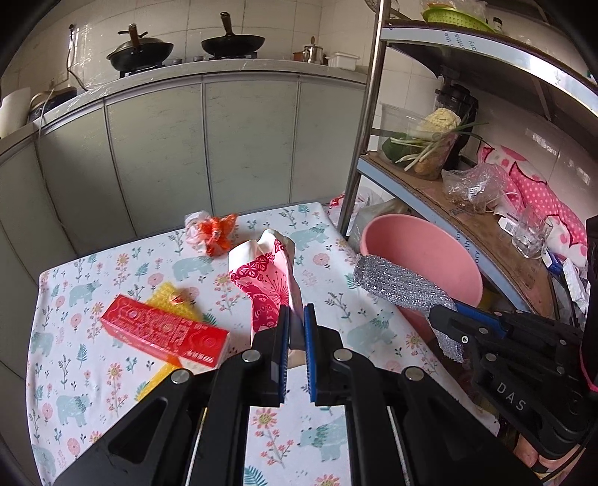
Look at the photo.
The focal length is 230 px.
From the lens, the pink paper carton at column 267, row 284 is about 5 inches away.
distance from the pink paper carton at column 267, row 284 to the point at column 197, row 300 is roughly 6 inches
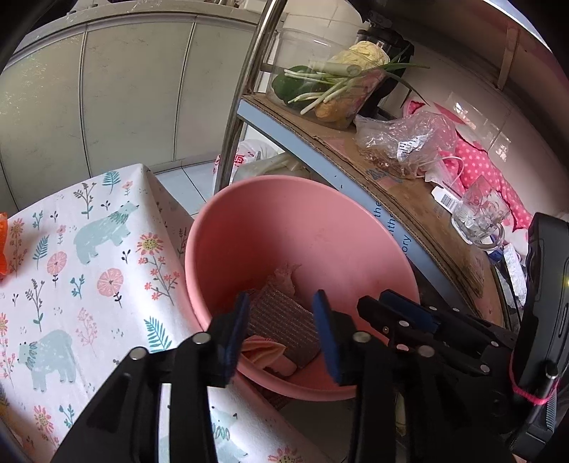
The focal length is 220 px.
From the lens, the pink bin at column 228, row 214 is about 8 inches away.
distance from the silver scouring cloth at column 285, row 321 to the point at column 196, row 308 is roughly 8 inches
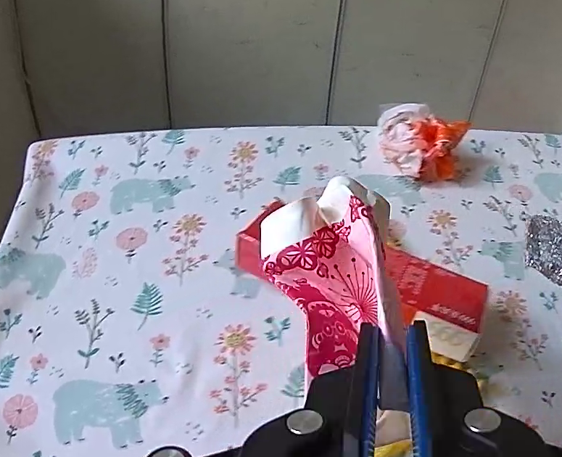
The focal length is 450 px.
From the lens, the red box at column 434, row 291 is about 9 inches away.
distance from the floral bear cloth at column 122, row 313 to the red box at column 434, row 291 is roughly 7 inches
